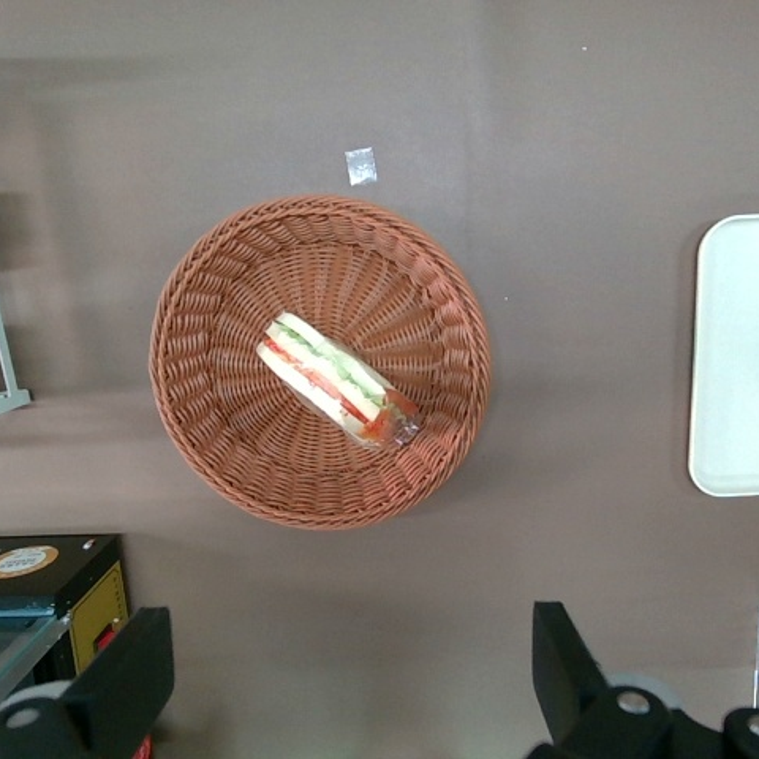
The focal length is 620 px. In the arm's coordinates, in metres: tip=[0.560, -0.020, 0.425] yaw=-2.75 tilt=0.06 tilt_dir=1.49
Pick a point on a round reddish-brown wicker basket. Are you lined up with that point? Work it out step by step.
Round reddish-brown wicker basket: at (331, 260)
Spot straight below the gripper: (390, 346)
Error right in the image ~ -0.051 m
Error up in the image ~ 0.080 m
Image right, in the arm's axes = (cos(yaw), sin(yaw)) = (cos(-2.75), sin(-2.75)) = (-0.924, -0.382)
Image up, in the arm's axes = (-sin(yaw), cos(yaw)) = (0.382, -0.924)
Move = error right * image right + error up * image up = -0.051 * (-0.924, -0.382) + 0.080 * (0.382, -0.924) = (0.078, -0.054) m
New position = tip + move = (0.560, -0.020) + (0.078, -0.054) = (0.638, -0.074) m
Distance to move = sqrt(0.078**2 + (-0.054)**2) = 0.095 m
Lined up (within 0.02 m)? 0.095 >= 0.02, so no
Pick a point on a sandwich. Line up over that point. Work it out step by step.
Sandwich: at (317, 367)
Spot straight below the gripper: (390, 346)
Error right in the image ~ -0.058 m
Error up in the image ~ -0.005 m
Image right, in the arm's axes = (cos(yaw), sin(yaw)) = (cos(-2.75), sin(-2.75)) = (-0.924, -0.382)
Image up, in the arm's axes = (-sin(yaw), cos(yaw)) = (0.382, -0.924)
Move = error right * image right + error up * image up = -0.058 * (-0.924, -0.382) + (-0.005) * (0.382, -0.924) = (0.052, 0.027) m
New position = tip + move = (0.560, -0.020) + (0.052, 0.027) = (0.612, 0.007) m
Distance to move = sqrt(0.052**2 + 0.027**2) = 0.059 m
Lined up before moving (within 0.02 m)? 0.059 >= 0.02, so no
